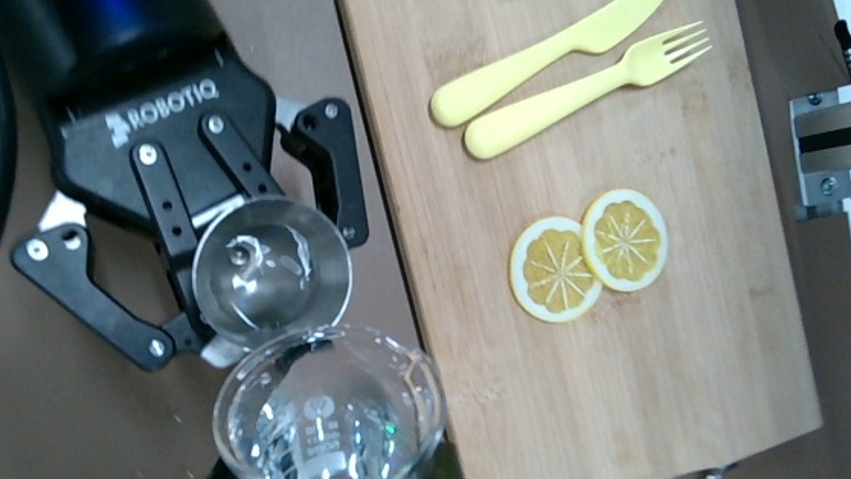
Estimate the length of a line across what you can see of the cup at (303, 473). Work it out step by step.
True size ≈ 4.4 cm
Edge pixels: (235, 473), (429, 473)
Size in the image = 429 - 235 = 194 px
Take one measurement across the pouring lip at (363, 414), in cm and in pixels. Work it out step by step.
True size ≈ 5.6 cm
Edge pixels: (214, 414), (446, 414)
Size in the image = 446 - 214 = 232 px
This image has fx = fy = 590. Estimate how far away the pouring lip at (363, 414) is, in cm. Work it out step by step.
Distance from the camera = focal length · true size / size in the image = 590 · 5.6 / 232 = 14.2 cm
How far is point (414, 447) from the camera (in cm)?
14.4
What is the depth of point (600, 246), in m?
0.330
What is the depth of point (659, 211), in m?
0.345
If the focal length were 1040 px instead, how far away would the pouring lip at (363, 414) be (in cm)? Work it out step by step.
Distance from the camera = focal length · true size / size in the image = 1040 · 5.6 / 232 = 25.1 cm
